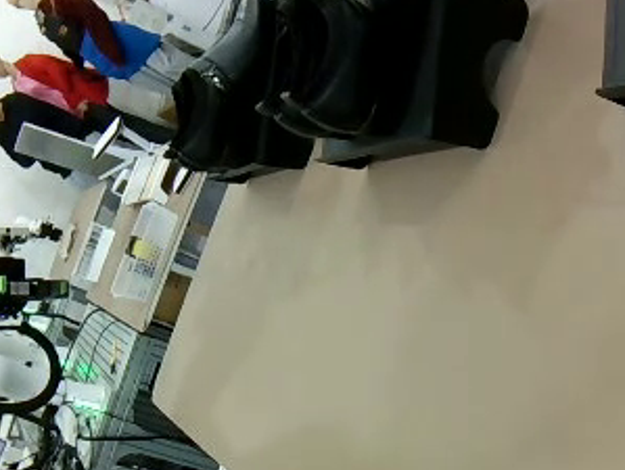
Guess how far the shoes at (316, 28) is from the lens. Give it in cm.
Approximately 69.4 centimetres.

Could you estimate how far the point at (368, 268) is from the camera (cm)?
Approximately 76.2 centimetres.

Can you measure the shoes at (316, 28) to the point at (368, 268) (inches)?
Approximately 9.6 inches.

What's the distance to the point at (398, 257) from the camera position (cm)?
Approximately 72.0 centimetres.

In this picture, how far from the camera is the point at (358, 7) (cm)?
Approximately 67.3 centimetres.

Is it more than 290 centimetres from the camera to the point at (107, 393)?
No.

